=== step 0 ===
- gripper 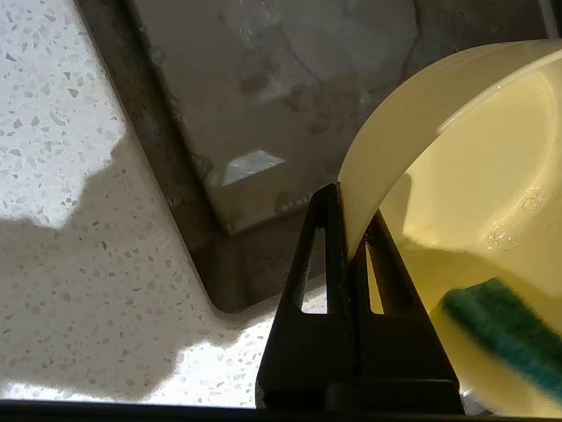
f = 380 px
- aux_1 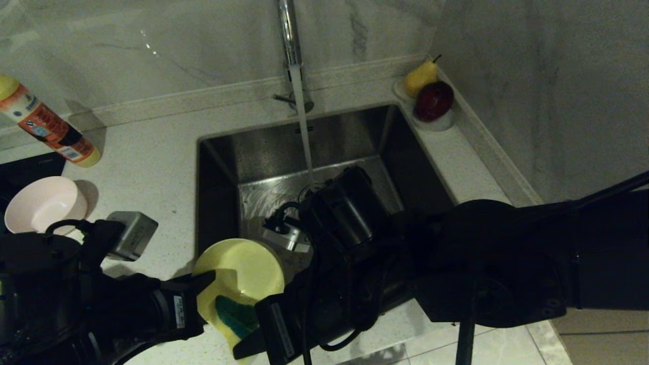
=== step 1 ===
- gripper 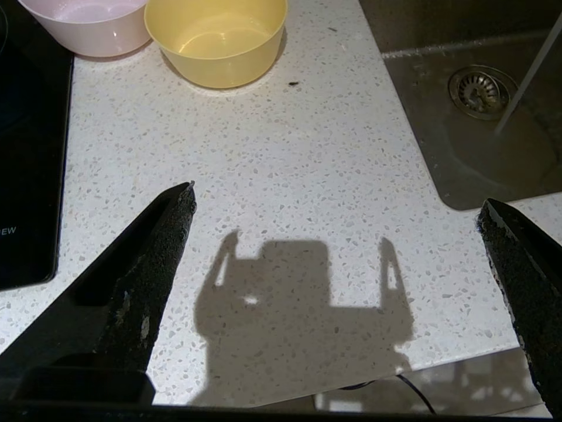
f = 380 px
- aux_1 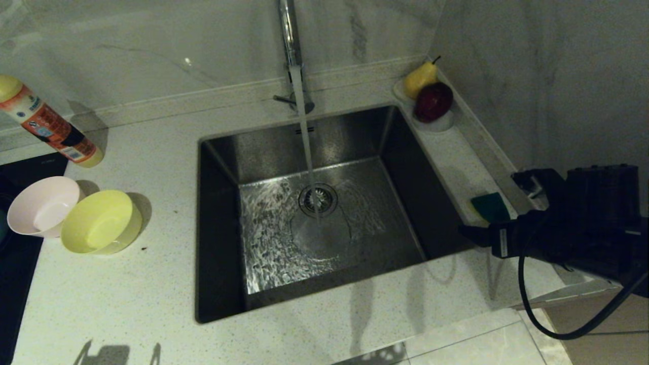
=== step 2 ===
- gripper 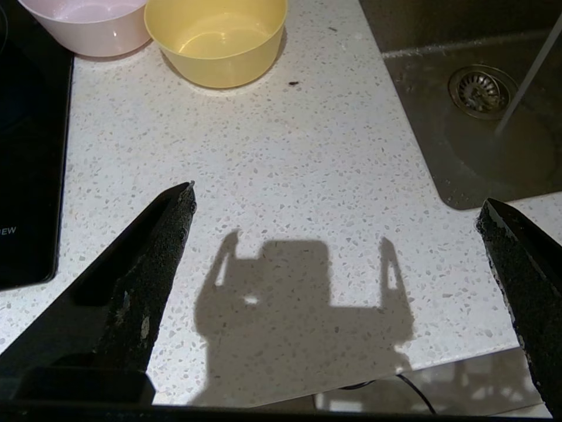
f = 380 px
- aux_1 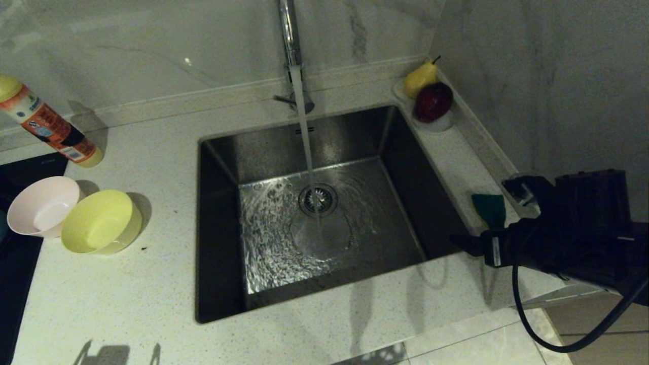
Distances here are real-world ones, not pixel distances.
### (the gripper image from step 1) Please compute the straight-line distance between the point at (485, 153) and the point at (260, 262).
I'd say 43.9 cm.

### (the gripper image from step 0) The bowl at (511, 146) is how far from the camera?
The bowl at (511, 146) sits about 14.6 cm away.

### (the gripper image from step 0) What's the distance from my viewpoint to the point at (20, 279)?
Roughly 18.3 cm.

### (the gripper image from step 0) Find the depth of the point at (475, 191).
Maybe 15.5 cm.

